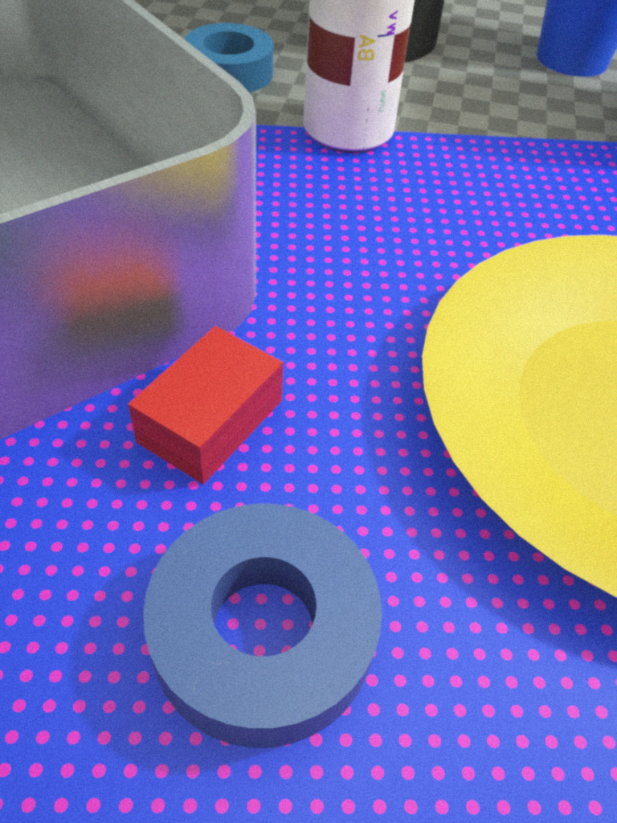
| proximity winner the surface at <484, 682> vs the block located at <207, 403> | the surface at <484, 682> |
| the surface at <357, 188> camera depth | 39.7 cm |
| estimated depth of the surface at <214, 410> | 26.4 cm |
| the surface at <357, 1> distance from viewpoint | 35.2 cm |
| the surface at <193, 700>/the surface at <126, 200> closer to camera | the surface at <193, 700> |
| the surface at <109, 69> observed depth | 36.8 cm |
